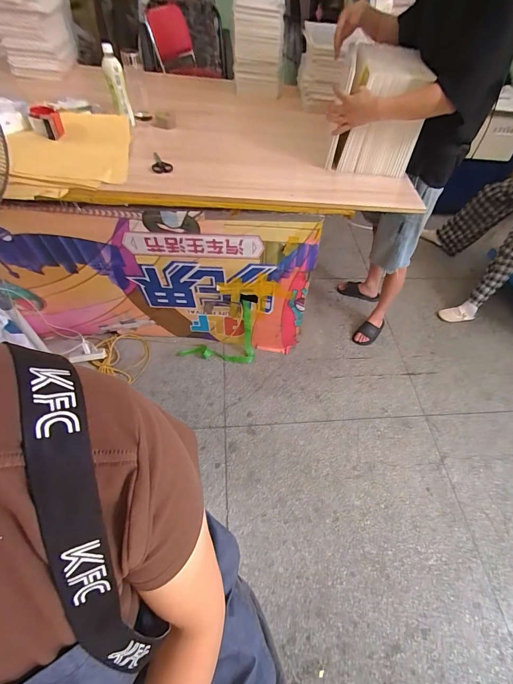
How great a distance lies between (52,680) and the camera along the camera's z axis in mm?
179

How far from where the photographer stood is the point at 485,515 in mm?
1104

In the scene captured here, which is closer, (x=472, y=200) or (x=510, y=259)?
(x=510, y=259)

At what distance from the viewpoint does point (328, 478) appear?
4.025 feet

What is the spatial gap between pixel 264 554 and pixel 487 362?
153.1 centimetres

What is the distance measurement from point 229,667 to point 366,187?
1358 mm

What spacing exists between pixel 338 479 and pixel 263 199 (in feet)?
3.530

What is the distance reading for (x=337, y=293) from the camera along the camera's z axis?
200.3 centimetres

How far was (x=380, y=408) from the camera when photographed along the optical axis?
1.455 m

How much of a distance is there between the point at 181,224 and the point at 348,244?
1423 millimetres

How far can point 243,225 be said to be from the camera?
1.207m

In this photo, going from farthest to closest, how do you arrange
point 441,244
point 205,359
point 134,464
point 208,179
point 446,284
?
point 441,244 → point 446,284 → point 205,359 → point 208,179 → point 134,464

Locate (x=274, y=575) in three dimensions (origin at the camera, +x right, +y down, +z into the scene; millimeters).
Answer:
(64, 839, 981)

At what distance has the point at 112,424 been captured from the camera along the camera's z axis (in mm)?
186

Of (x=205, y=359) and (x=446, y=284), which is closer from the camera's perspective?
(x=205, y=359)

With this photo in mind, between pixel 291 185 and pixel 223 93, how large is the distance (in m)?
0.798

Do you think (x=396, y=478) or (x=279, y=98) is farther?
(x=279, y=98)

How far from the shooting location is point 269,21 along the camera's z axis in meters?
1.563

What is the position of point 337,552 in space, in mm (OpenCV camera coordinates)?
(304, 797, 1034)

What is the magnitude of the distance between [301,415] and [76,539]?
1323 mm

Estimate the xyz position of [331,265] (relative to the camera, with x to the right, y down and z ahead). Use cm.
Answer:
(49.6, -44.5, 212.8)

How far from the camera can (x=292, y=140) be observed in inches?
56.24

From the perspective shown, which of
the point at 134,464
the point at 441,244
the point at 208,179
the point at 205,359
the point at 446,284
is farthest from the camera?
the point at 441,244
